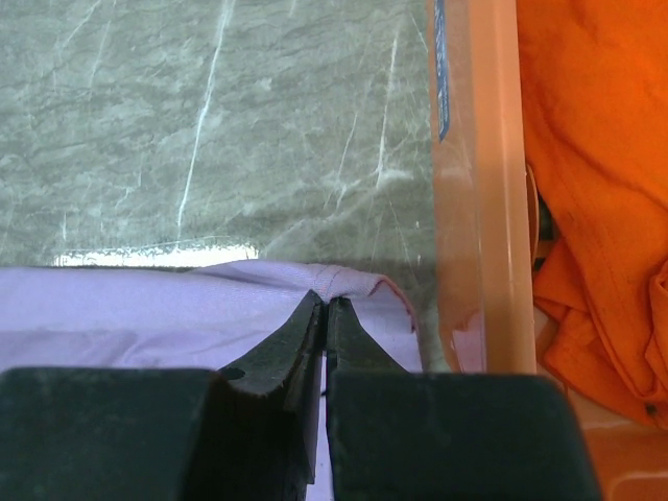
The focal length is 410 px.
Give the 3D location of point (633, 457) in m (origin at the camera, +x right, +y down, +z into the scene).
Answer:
(0.144, 0.103, 0.200)

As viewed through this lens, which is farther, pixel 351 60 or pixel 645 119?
pixel 351 60

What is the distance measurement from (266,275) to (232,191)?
0.060m

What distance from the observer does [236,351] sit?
246 mm

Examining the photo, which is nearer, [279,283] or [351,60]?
[279,283]

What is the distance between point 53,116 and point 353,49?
0.198 meters

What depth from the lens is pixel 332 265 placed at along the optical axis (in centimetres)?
25.4

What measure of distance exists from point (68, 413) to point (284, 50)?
0.877 feet

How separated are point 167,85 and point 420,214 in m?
0.181

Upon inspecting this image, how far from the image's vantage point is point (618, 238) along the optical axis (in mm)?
211

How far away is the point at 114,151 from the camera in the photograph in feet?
0.855

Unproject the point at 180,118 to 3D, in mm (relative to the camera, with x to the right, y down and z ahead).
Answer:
(-103, -83, 260)

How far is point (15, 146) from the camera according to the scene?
262 mm

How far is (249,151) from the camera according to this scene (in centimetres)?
25.8

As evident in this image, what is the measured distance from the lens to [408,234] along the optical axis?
0.254 m

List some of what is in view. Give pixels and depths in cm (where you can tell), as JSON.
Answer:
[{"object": "hem", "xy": [356, 280]}, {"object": "orange t-shirt", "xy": [594, 157], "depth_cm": 21.4}]

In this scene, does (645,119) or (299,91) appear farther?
(299,91)

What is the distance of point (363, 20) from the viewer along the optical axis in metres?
0.259
